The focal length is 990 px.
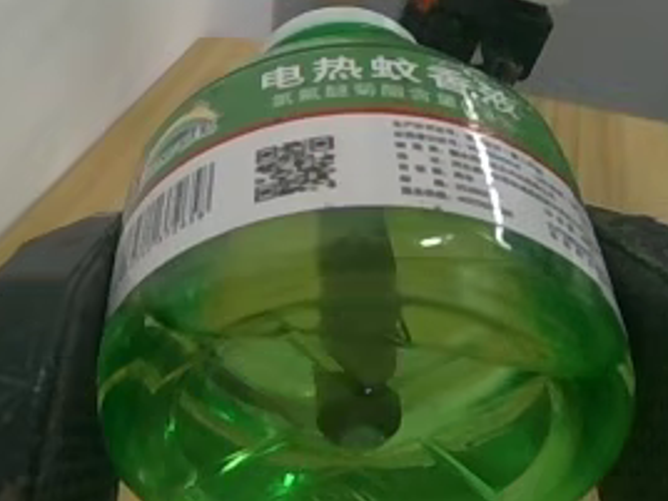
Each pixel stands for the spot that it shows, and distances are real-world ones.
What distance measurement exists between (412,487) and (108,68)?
418 mm

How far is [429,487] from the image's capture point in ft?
0.283

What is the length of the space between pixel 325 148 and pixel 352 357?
0.016 meters

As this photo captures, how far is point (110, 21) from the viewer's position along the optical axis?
462 millimetres

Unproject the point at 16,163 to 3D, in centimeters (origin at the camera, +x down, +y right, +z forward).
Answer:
(-3.6, -13.3, 40.1)

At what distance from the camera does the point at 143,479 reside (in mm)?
82

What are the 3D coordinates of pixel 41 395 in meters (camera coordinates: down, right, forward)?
(0.010, -0.020, 0.066)

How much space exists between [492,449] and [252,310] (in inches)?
0.98

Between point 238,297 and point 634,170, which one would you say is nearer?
point 238,297

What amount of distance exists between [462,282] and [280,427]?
0.021 meters

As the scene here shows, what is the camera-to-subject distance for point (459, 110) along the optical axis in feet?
0.257

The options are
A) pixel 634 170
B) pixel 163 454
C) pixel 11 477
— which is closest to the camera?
pixel 11 477

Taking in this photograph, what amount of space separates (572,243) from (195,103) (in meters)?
0.034

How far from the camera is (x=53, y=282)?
3.04 inches

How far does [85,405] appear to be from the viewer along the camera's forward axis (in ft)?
0.239

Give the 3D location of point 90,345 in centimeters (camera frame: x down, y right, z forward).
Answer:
(0.7, -1.9, 7.6)

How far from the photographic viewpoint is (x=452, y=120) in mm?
77

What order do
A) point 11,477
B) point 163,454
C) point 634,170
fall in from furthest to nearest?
1. point 634,170
2. point 163,454
3. point 11,477

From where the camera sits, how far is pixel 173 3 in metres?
0.543

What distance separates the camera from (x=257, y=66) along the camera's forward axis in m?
0.084

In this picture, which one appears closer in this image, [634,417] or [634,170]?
[634,417]

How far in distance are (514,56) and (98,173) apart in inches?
7.81
